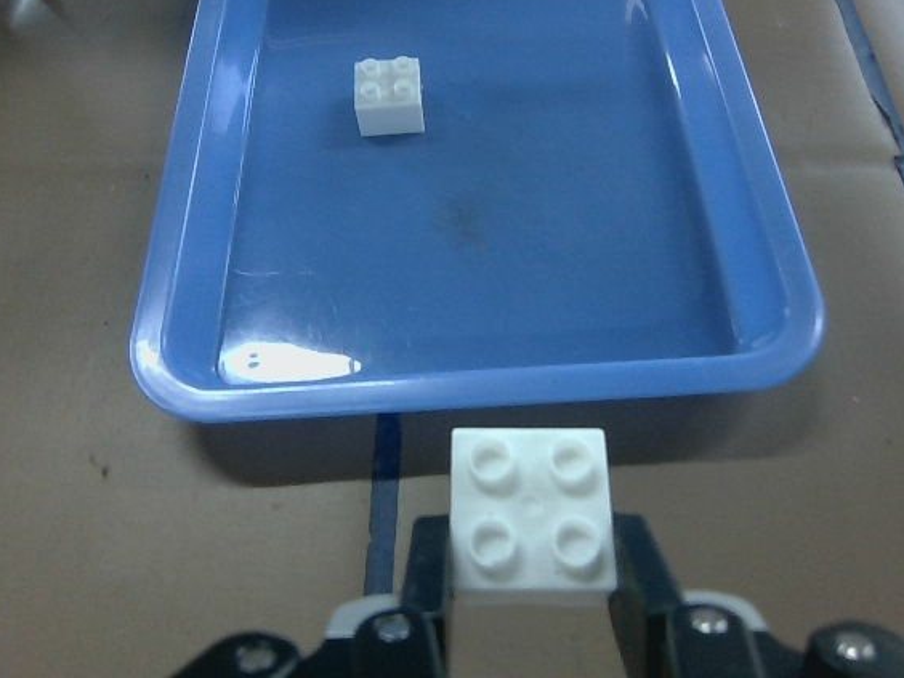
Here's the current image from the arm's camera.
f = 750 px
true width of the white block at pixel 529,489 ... 3.1 cm
